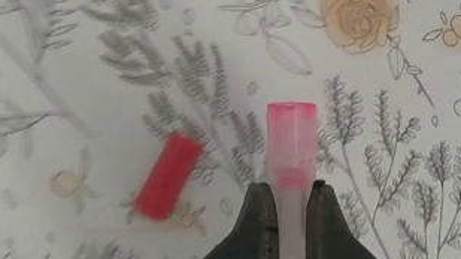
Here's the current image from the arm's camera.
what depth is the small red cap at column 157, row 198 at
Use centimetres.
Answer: About 20.5 centimetres from the camera.
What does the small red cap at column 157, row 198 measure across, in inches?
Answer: It's about 0.5 inches across.
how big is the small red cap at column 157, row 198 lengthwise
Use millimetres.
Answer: That's around 31 millimetres.
